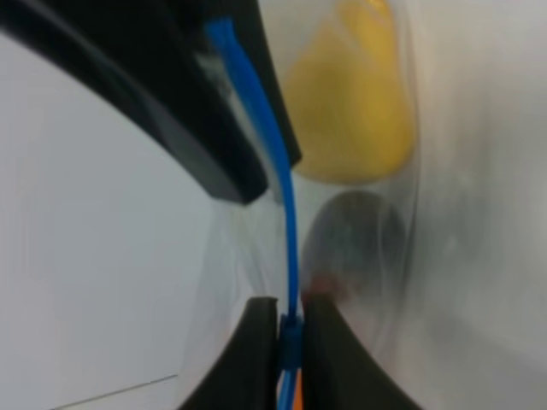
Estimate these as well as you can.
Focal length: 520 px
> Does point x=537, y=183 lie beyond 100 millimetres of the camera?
yep
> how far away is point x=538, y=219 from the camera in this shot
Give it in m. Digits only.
0.195
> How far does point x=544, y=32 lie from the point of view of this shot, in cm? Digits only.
19.3
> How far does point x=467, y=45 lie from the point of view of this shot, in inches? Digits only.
8.4
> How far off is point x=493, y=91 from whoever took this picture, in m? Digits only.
0.206
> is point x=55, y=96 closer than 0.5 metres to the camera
yep
